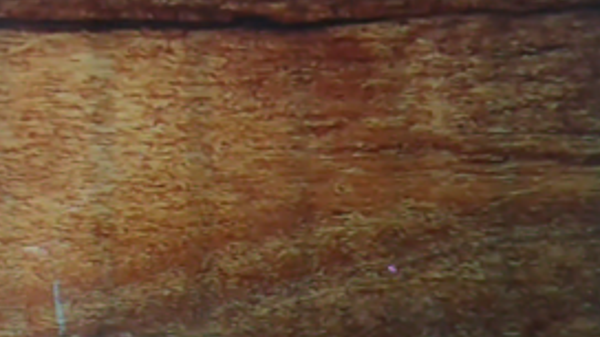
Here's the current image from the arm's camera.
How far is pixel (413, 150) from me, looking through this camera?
approximately 415 mm
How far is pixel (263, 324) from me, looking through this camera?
approximately 409 mm
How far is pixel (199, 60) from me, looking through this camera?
approximately 401 mm
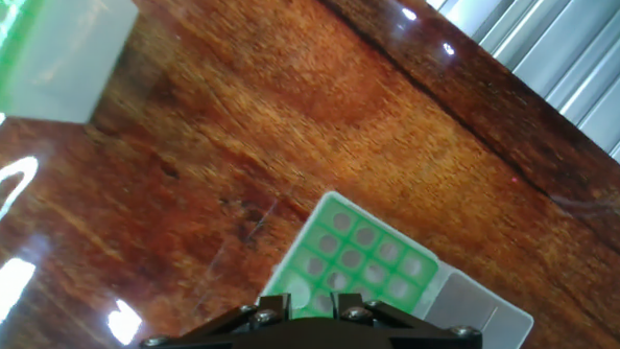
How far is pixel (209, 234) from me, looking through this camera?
approximately 440 mm
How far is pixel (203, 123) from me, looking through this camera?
approximately 439 mm
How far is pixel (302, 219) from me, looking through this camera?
approximately 438 mm
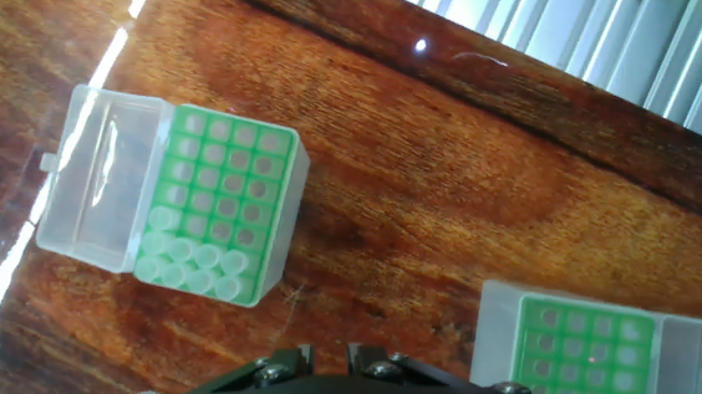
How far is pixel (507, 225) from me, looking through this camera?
approximately 281 mm
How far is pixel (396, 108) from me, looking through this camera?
approximately 287 mm
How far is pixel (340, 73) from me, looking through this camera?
approximately 289 mm
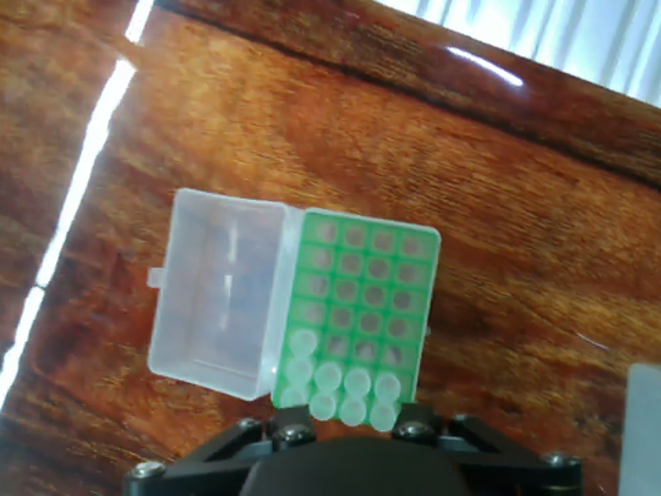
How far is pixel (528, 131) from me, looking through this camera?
approximately 499 mm
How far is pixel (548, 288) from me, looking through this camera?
approximately 497 mm
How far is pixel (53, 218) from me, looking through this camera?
approximately 537 mm
